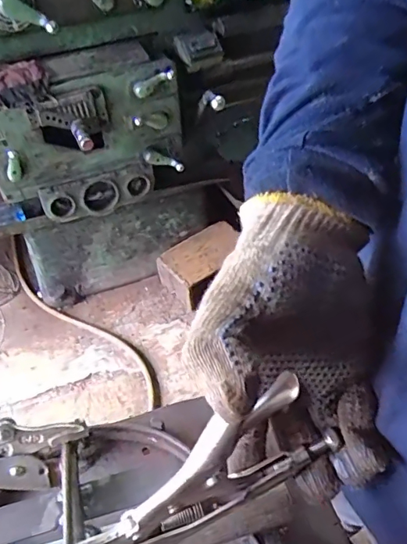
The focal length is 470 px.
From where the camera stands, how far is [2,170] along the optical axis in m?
1.25

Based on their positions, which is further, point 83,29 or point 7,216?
point 7,216

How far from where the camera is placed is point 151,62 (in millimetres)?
1241

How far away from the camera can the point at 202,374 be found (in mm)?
199

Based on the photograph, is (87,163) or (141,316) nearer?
(87,163)

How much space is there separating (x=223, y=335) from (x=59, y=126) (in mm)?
1148

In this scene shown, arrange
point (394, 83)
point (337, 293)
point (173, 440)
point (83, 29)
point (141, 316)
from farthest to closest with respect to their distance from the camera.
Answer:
point (141, 316) > point (83, 29) > point (173, 440) > point (394, 83) > point (337, 293)

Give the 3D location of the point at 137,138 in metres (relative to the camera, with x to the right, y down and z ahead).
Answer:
(-0.188, -0.374, 1.321)

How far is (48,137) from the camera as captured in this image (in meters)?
1.21

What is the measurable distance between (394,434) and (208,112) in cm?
130.8

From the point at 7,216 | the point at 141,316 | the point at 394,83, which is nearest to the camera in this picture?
the point at 394,83

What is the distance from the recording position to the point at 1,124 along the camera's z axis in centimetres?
116.5

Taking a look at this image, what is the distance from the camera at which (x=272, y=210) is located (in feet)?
0.82

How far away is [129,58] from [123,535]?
123.5cm

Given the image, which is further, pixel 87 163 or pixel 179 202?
pixel 179 202

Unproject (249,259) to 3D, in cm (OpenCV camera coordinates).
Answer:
(2.2, -0.6, 22.7)

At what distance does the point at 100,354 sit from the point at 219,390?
1379 mm

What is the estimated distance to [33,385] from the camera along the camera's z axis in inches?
56.09

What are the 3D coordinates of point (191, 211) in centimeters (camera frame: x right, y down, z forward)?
(-4.7, -21.3, 166.9)

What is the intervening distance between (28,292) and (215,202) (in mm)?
746

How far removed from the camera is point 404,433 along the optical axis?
0.853ft

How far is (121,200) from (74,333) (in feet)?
1.61

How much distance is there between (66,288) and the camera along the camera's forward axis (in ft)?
5.43
